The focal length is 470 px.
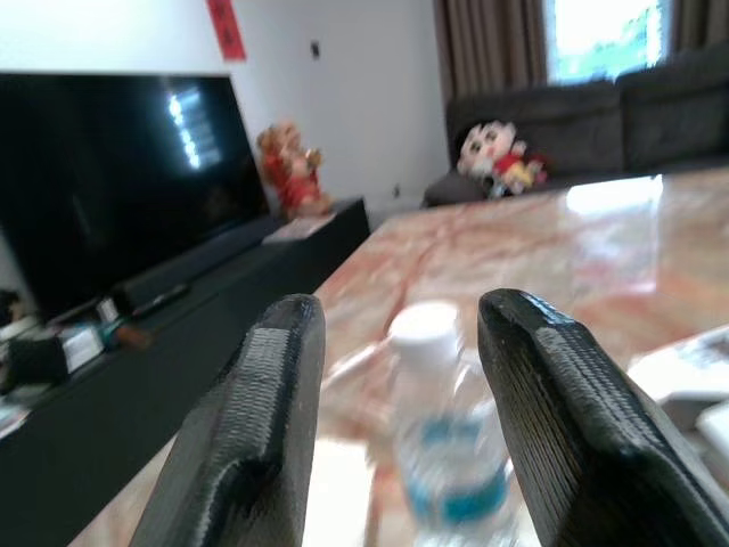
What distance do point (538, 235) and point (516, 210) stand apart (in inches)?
6.72

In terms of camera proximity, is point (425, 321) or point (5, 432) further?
point (5, 432)

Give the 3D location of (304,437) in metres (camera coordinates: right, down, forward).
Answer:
(-0.010, 0.025, 0.070)

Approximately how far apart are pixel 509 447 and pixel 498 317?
0.03 meters

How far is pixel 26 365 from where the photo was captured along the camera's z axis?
929 mm

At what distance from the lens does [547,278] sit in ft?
1.74

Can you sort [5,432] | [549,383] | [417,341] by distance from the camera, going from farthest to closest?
[5,432], [417,341], [549,383]

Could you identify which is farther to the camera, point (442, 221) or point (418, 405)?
point (442, 221)

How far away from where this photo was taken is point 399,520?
266 mm

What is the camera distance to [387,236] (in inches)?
33.12

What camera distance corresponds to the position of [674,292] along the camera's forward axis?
0.44 metres

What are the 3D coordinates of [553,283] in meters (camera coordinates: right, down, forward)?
(0.209, 0.011, 0.518)

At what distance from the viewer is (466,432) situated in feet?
0.65

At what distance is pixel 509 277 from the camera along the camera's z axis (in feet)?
1.82

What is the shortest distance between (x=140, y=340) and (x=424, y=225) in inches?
27.21

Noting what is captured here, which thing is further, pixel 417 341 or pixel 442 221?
pixel 442 221

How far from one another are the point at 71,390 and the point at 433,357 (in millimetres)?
966

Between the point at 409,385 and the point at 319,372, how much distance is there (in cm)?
10.5

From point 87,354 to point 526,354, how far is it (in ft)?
3.65

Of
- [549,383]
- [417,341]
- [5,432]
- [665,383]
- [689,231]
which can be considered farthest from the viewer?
[5,432]

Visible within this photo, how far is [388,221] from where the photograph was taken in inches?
37.17

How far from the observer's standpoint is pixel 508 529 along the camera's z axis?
0.23 m

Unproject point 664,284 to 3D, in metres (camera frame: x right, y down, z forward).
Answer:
(0.300, 0.011, 0.462)
